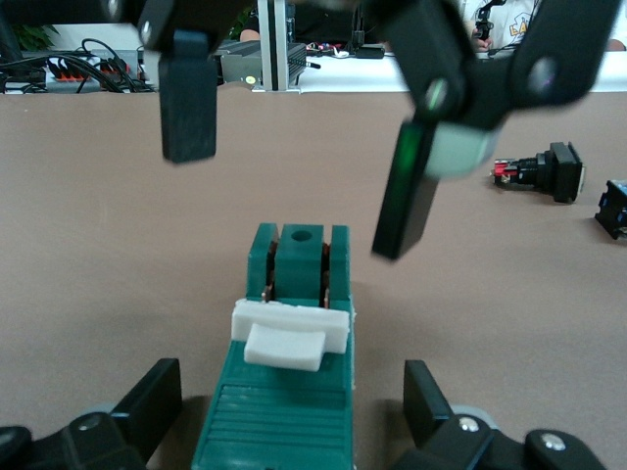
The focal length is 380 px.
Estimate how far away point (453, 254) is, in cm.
23.8
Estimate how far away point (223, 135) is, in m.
0.446
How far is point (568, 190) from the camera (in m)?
0.291
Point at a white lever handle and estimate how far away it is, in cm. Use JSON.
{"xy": [290, 332], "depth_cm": 12.1}
